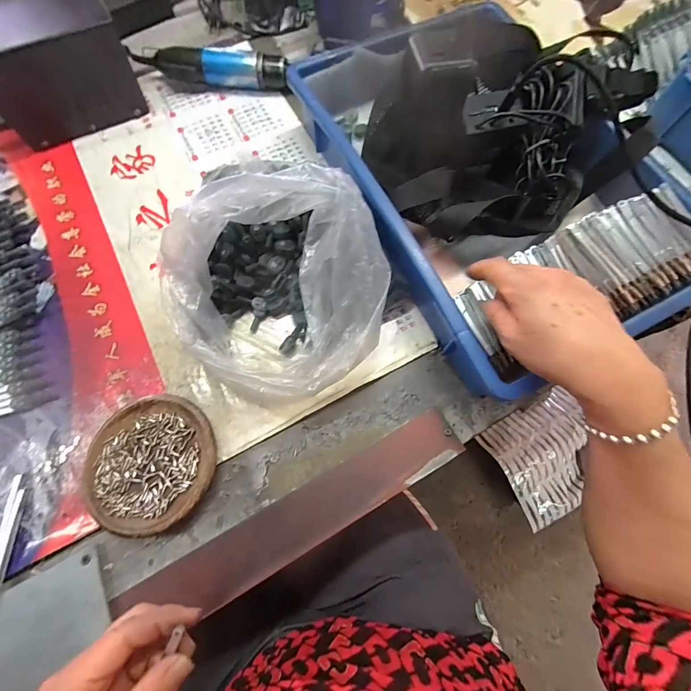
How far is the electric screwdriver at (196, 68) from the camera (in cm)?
45.7
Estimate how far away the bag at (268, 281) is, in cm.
31.6
